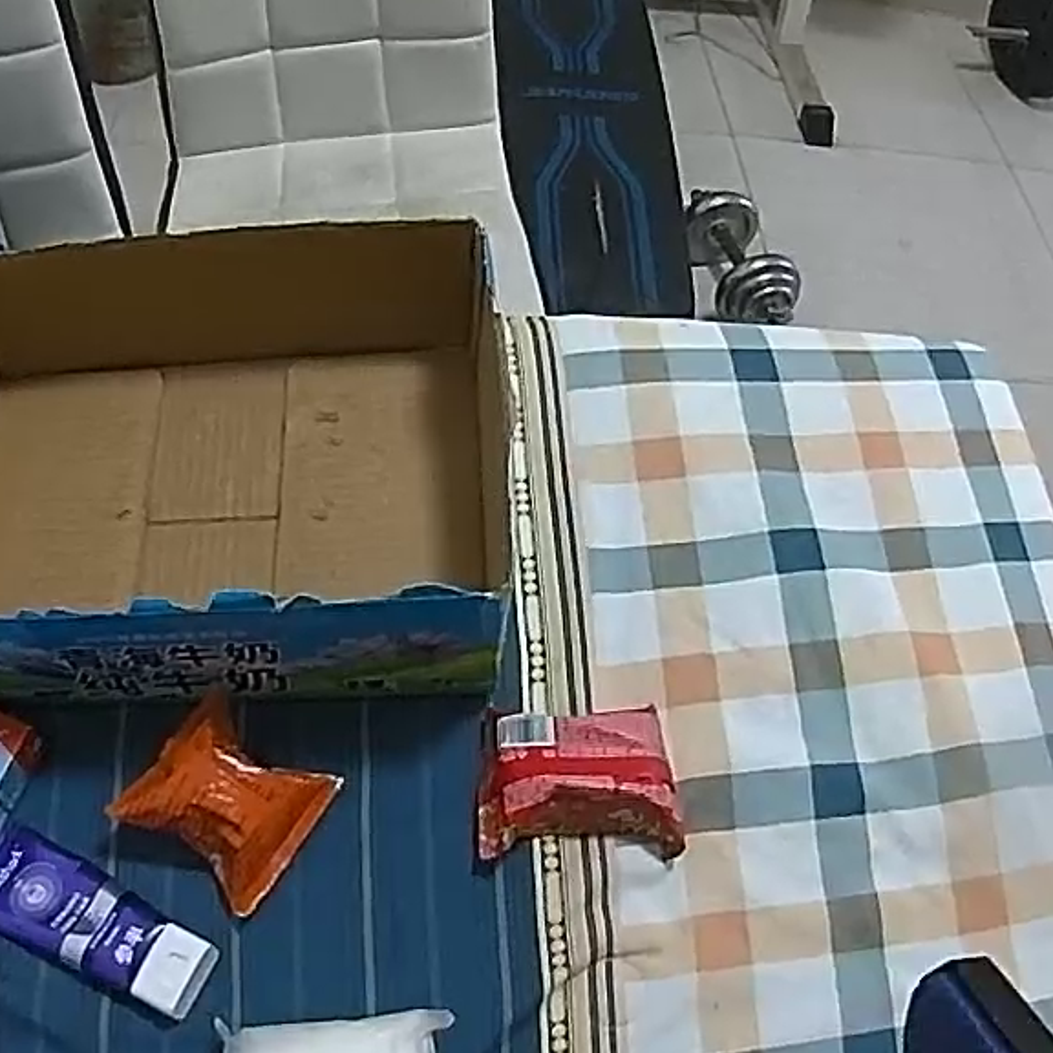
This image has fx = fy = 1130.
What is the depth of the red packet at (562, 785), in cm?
56.5
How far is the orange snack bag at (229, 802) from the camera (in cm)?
57.2
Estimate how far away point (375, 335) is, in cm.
69.4
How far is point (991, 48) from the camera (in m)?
2.00
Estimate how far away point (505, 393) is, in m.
0.56
